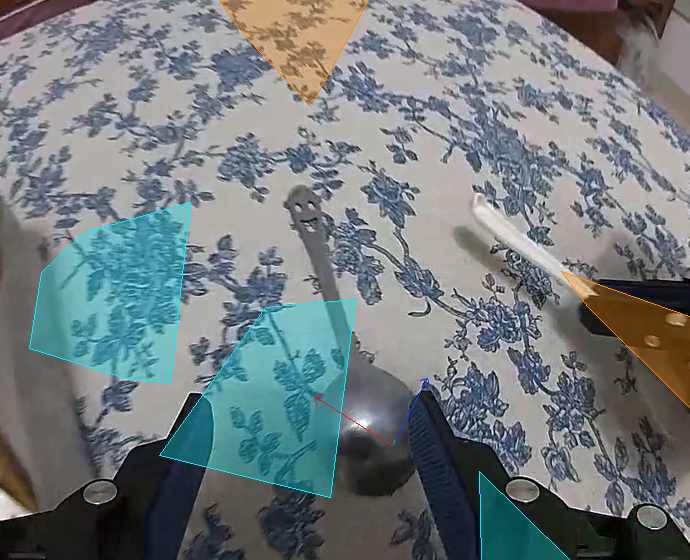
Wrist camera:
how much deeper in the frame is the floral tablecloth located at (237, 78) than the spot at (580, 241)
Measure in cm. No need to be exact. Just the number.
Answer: 7
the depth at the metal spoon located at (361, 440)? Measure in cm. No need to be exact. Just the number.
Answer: 17
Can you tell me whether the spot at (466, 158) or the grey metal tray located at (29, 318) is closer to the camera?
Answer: grey metal tray located at (29, 318)
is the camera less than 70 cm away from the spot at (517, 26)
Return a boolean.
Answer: True
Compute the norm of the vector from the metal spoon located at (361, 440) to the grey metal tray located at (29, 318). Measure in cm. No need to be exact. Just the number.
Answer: 15
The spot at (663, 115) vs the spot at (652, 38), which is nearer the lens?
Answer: spot at (663, 115)
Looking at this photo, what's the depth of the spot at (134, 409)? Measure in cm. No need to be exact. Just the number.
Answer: 18
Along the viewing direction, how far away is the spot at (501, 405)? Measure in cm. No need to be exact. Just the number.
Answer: 19
